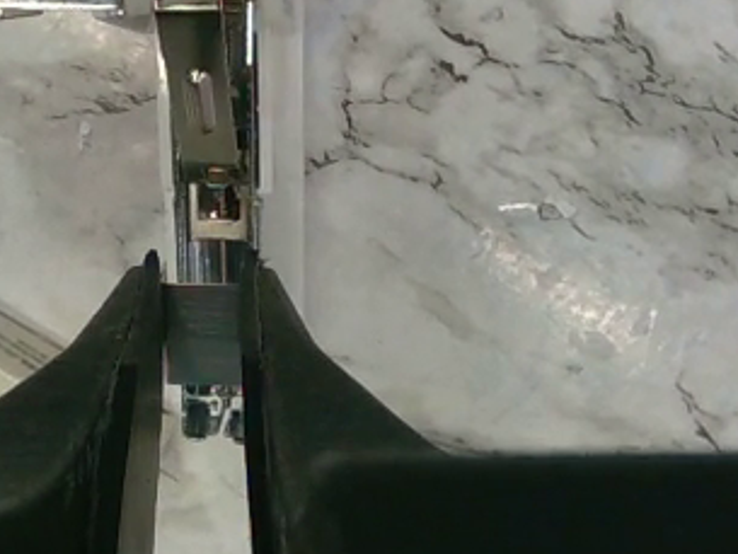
Please tell me the depth of the spot at pixel column 473, row 139 as seen from the camera.
A: 98 millimetres B: 406 millimetres C: 199 millimetres D: 825 millimetres

C

In this picture, how far from the camera is the spot at pixel column 61, row 448?
A: 42 millimetres B: 79 millimetres

B

how far the spot at pixel column 473, row 139 from the spot at pixel column 618, row 177
A: 31 millimetres B: 65 millimetres

A

distance from camera to the spot at pixel column 204, row 122?
A: 41 millimetres B: 80 millimetres C: 314 millimetres D: 159 millimetres

D

In this picture, how far from the camera is the spot at pixel column 618, row 177?
A: 435 millimetres B: 203 millimetres C: 95 millimetres

B

What's the distance to the spot at pixel column 352, row 182 from the camera position?
A: 115 millimetres B: 363 millimetres C: 204 millimetres D: 646 millimetres

C

Could you check if the spot at pixel column 644, row 112 is closer to the camera than 100 millimetres?
A: Yes B: No

B

How far into the scene is the spot at pixel column 538, row 402, counting from the camera?
A: 227 millimetres B: 362 millimetres

A

